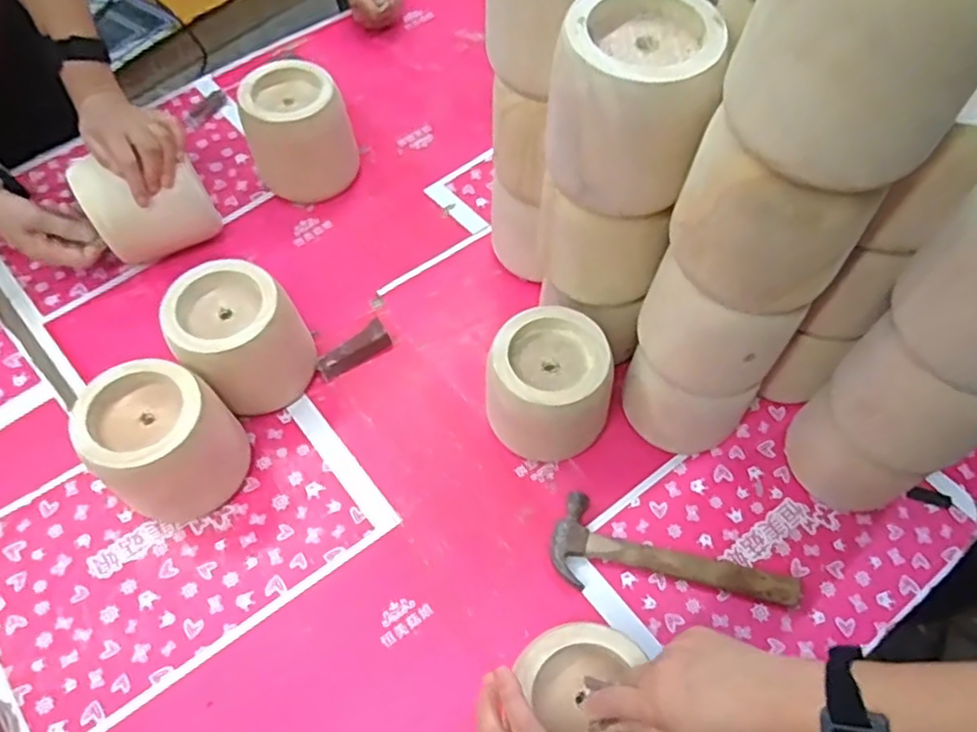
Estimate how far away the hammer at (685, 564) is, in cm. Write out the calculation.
Opposite edges: (565, 508), (801, 602)
Real span across the line of sight ≈ 27.1 cm
Apparent span = √((801 - 565)² + (602 - 508)²) = 254 px
Focal length ≈ 660 px
Distance = focal length · real span / apparent span = 660 · 27.1 / 254 = 70.4 cm
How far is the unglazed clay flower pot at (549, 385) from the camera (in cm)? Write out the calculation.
Opposite edges: (552, 306), (552, 463)
Real span across the line of sight ≈ 17.2 cm
Apparent span = 463 - 306 = 157 px
Distance = focal length · real span / apparent span = 660 · 17.2 / 157 = 72.3 cm
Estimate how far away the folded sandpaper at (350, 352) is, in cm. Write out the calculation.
Opposite edges: (322, 377), (386, 330)
Real span across the line of sight ≈ 9.7 cm
Apparent span = √((386 - 322)² + (377 - 330)²) = 79 px
Distance = focal length · real span / apparent span = 660 · 9.7 / 79 = 81.0 cm
